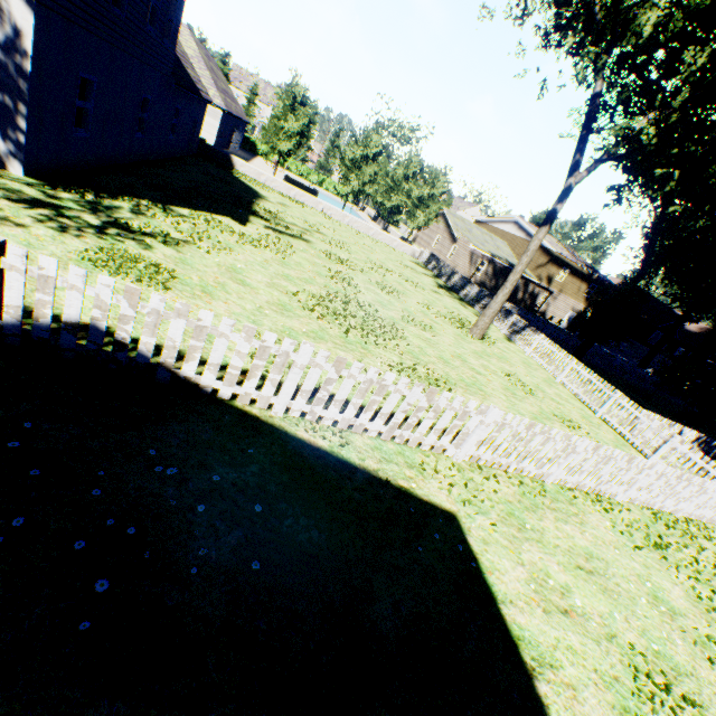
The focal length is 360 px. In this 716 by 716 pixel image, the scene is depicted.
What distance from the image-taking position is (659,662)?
15.8 ft

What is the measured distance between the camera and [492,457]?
22.6 ft

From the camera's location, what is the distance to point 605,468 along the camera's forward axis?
7.76m

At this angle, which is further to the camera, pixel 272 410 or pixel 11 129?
pixel 11 129

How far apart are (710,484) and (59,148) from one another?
1901cm

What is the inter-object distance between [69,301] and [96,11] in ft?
33.7

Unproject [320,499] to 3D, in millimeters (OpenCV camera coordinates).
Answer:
(-469, 1771, 4480)

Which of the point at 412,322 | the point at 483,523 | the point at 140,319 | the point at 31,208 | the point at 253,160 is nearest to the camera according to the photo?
the point at 483,523

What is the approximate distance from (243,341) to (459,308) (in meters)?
18.7

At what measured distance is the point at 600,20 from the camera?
13836 millimetres

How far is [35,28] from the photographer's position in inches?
292

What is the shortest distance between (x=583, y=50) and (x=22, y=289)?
20171 mm

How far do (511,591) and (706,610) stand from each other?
474 centimetres

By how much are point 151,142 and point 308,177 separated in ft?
149

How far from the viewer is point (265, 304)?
881 centimetres

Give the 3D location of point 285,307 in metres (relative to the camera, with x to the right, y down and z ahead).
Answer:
(-1.87, -1.32, 9.28)

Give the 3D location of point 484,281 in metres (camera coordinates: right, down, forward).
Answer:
(14.29, -8.62, 40.28)

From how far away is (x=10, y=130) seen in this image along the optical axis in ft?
26.6

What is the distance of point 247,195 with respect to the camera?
21.0 metres

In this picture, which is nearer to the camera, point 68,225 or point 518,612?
point 518,612

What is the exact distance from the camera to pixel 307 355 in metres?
5.04

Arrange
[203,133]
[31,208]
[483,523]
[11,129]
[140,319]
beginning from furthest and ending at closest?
[203,133], [11,129], [31,208], [140,319], [483,523]

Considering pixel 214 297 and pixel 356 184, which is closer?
pixel 214 297
